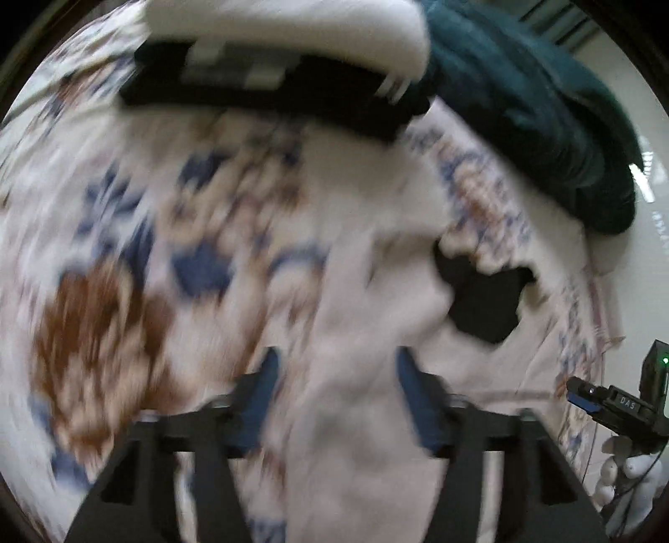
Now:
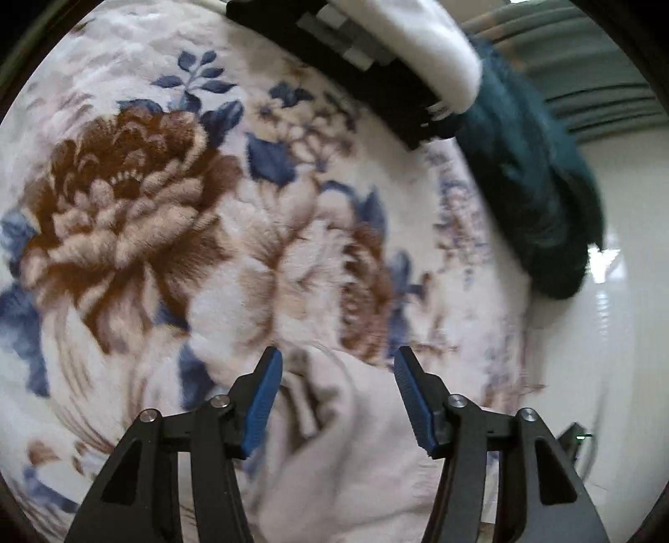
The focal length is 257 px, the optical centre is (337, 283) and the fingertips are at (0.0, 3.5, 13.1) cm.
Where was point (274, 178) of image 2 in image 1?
[211, 283]
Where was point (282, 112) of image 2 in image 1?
[197, 199]
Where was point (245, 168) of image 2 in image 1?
[173, 296]
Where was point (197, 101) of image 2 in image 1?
[111, 241]
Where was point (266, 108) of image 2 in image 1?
[179, 204]
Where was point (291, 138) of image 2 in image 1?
[215, 228]
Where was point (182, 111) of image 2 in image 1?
[102, 262]
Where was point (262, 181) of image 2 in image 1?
[199, 293]
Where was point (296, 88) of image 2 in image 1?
[210, 153]
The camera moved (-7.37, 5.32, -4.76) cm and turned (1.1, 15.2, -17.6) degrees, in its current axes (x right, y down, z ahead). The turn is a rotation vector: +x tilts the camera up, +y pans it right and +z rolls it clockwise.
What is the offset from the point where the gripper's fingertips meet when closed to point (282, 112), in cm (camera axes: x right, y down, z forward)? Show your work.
In image 1: (197, 199)
Lens distortion: significant, but it mostly cancels in the depth
Without the rotation = (197, 199) rotated by (-1.1, -15.2, 17.6) degrees = (135, 132)
Disparity in x = 135 - 282 = -147 px
Pixels from centre = 135 - 337 = -202 px
Depth = (focal length × move right - pixels from centre × move ahead) / disparity = (257 × (-7.37) - (-202) × (-4.76)) / (-147) = (-1894.09 - 961.52) / (-147) = -2855.61 / (-147) = 19.4 cm
Right of the camera ≈ -5.0 cm
Down from the camera ≈ -15.7 cm
Offset = (right, down, depth) - fingertips = (-5.0, -15.7, 19.4) - (0.0, 3.5, 13.1) = (-5.0, -19.2, 6.3) cm
Between the fingers? no
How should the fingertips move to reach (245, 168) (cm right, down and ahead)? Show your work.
In image 1: (173, 296)
Lens distortion: too large to triangulate
Estimated depth ≈ 16.0 cm
Right of the camera ≈ -6.5 cm
Down from the camera ≈ -8.1 cm
Offset = (right, down, depth) - fingertips = (-6.5, -8.1, 16.0) - (0.0, 3.5, 13.1) = (-6.5, -11.6, 2.9) cm
Between the fingers? no
